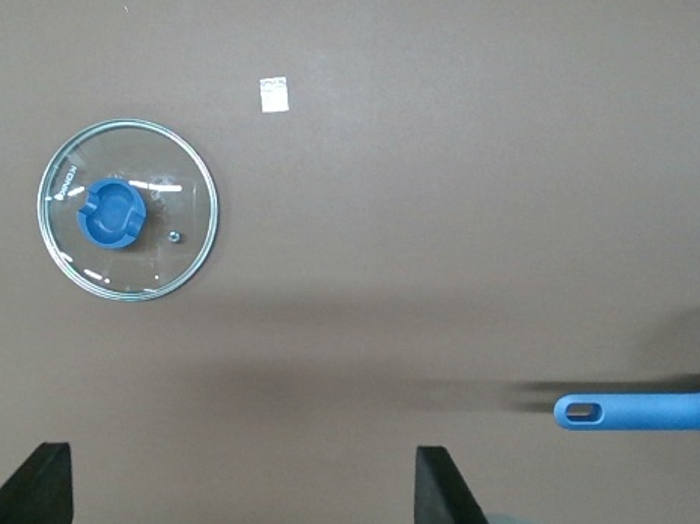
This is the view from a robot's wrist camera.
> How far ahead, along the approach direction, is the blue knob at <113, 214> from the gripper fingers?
352 millimetres.
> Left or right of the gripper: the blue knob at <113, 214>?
Left.
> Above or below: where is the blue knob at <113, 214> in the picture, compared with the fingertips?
Above.
